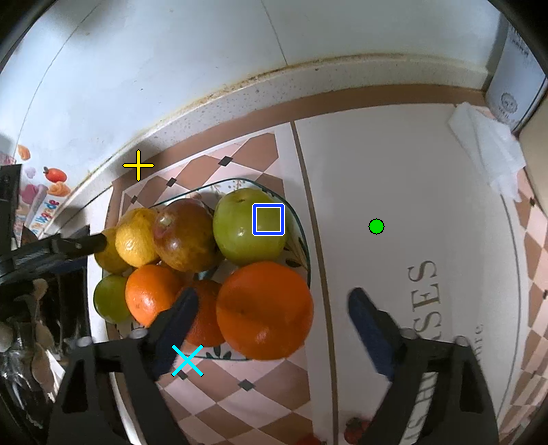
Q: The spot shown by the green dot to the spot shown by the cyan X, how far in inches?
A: 9.2 inches.
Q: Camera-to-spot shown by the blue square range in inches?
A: 5.2 inches.
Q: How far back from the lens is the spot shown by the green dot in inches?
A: 6.4 inches.
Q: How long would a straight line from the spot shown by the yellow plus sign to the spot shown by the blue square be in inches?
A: 11.0 inches.
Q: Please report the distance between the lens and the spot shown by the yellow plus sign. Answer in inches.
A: 11.0 inches.
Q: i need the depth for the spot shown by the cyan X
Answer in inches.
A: 7.4 inches.
